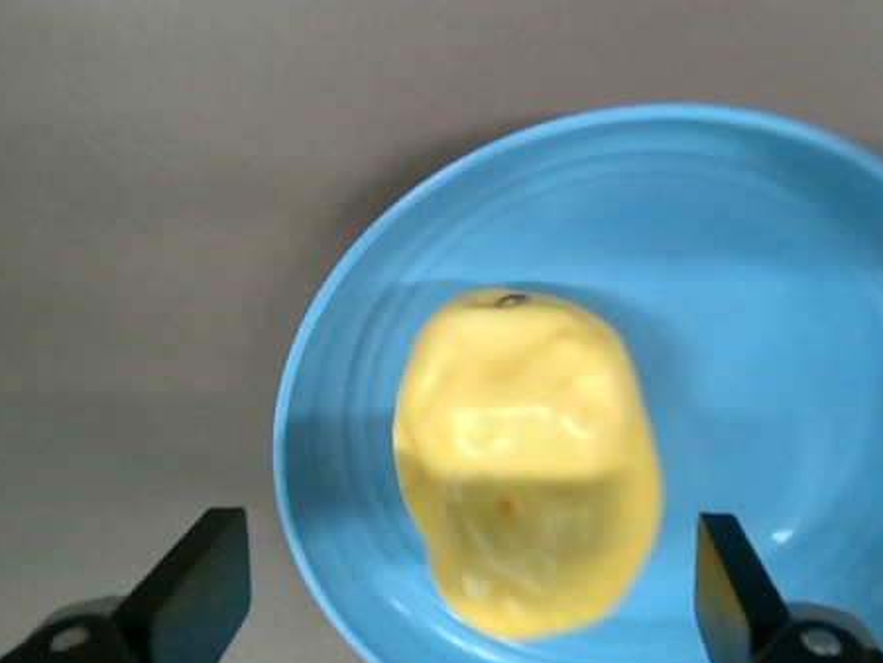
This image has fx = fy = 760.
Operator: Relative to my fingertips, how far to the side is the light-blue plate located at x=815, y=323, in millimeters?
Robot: 89 millimeters right
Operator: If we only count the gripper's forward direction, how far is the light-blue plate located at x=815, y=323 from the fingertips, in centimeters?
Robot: 4.7 centimeters
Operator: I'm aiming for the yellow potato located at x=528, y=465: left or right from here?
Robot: right
